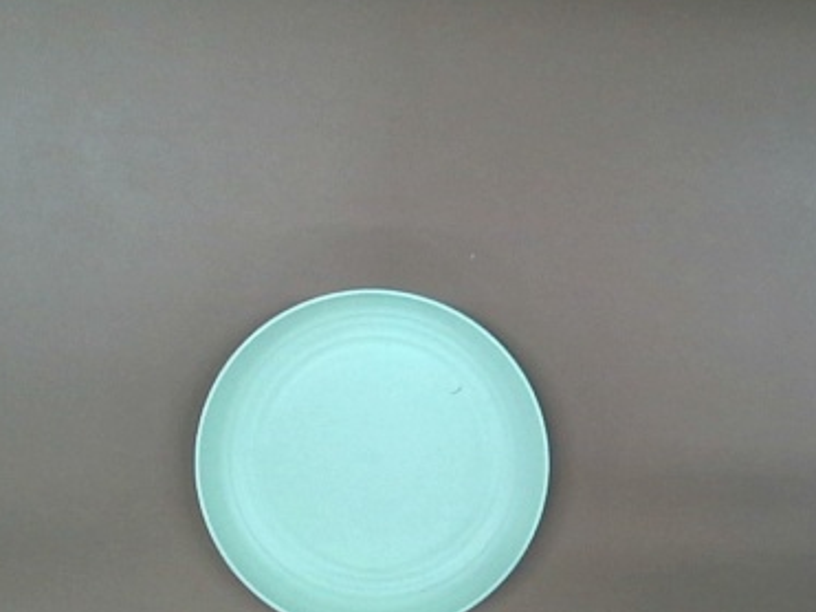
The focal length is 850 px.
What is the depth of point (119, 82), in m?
0.549
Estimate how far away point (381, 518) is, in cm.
56.3
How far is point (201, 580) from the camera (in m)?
0.574
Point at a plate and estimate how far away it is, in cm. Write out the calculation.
Location: (372, 461)
Opposite edges: (196, 463), (548, 463)
Apparent span = 548 - 196 = 352 px
Real span ≈ 22.7 cm
Depth = focal length · real span / apparent span = 850 · 22.7 / 352 = 54.8 cm
